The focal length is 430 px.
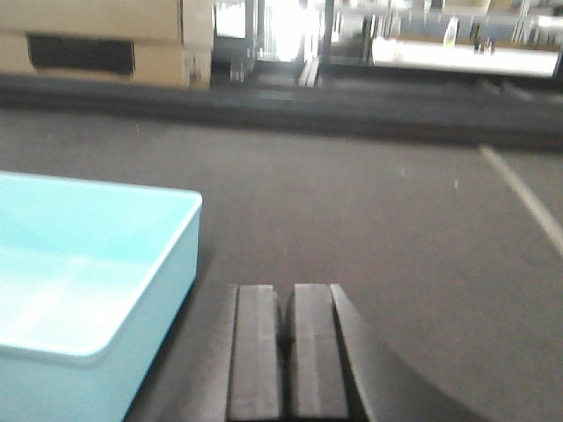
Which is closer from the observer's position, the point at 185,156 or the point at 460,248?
the point at 460,248

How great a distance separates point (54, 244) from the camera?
52.4 centimetres

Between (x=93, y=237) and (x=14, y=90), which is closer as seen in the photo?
(x=93, y=237)

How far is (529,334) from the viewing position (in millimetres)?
451

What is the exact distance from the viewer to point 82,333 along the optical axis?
1.392 ft

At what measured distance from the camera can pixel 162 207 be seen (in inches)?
19.42

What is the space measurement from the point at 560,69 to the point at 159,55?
1.623 meters

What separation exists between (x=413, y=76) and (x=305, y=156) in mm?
1002

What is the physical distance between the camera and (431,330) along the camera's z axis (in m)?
0.453

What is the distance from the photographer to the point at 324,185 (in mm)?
743

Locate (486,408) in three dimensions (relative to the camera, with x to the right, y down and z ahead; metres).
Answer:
(0.176, 0.181, 0.374)

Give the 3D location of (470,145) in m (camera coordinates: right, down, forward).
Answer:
(0.404, -0.109, 0.932)

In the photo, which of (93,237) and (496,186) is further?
(496,186)

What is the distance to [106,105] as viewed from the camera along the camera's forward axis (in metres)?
0.954

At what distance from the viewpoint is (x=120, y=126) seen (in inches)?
35.88

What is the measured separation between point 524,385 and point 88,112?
92.2cm

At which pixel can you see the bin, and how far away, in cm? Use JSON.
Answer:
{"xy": [79, 264], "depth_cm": 51.6}

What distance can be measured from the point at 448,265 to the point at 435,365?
0.170 meters
